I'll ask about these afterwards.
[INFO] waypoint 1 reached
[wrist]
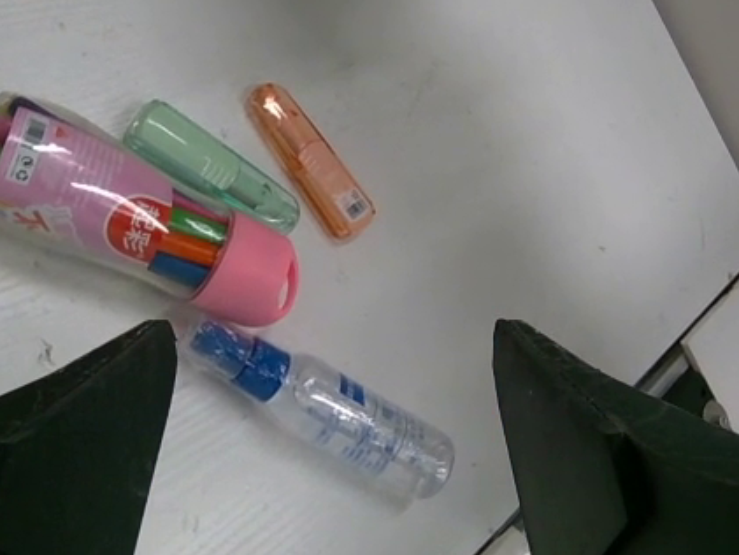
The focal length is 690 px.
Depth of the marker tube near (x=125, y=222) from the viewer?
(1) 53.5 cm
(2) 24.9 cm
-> 2
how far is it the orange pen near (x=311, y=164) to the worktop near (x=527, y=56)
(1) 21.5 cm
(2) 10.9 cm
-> 1
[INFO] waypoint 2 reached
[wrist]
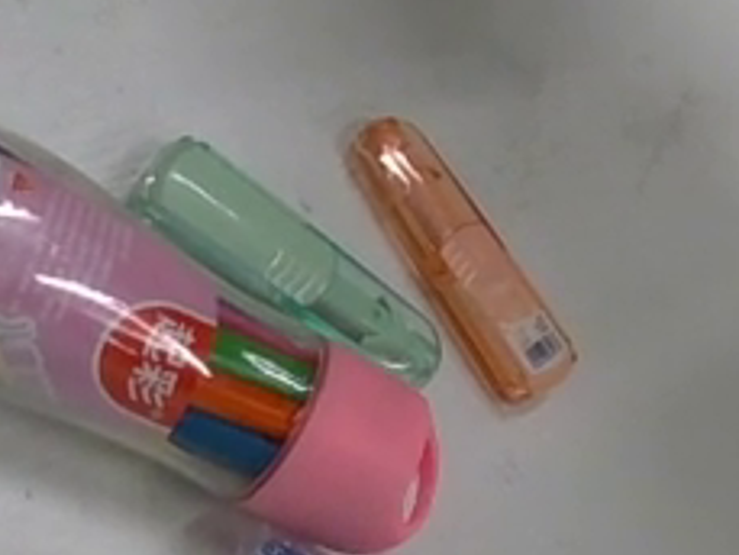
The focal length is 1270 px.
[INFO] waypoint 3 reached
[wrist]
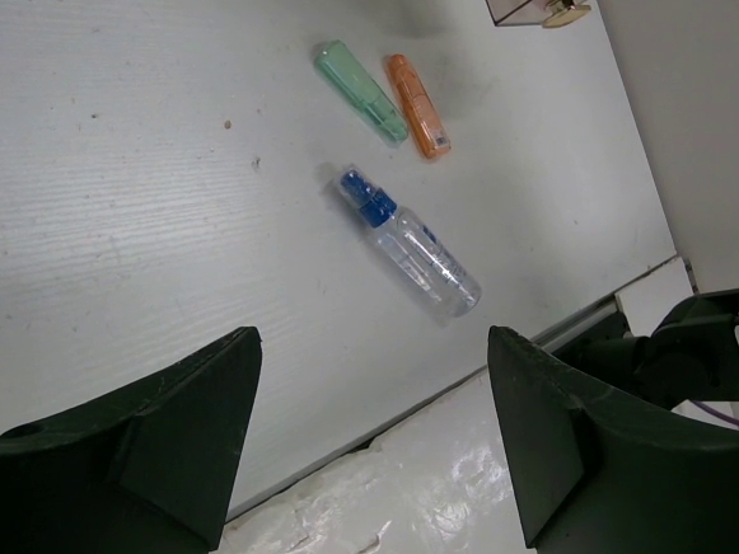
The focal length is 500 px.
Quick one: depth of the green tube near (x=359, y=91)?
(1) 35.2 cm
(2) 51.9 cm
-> 1
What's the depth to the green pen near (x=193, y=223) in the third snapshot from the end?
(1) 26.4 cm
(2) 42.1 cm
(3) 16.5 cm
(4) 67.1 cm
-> 1
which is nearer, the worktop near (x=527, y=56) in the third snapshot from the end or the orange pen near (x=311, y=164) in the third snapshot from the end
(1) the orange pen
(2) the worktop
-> 1
